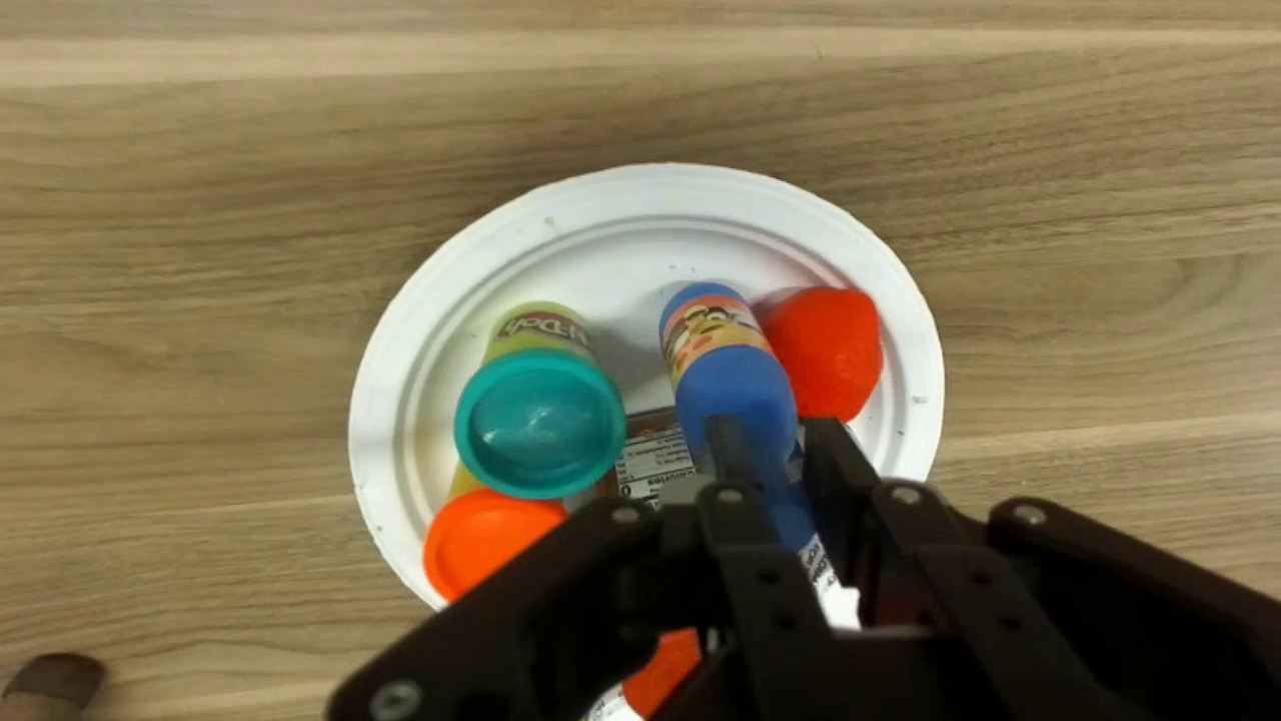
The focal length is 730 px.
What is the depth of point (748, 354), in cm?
19.5
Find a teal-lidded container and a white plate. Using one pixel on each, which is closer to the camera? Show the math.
Teal-lidded container: at (540, 419), depth ≈ 21.7 cm
White plate: at (628, 231), depth ≈ 24.4 cm
Comparison: 21.7 < 24.4
Closer: teal-lidded container
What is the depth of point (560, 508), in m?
0.236
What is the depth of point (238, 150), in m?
0.221
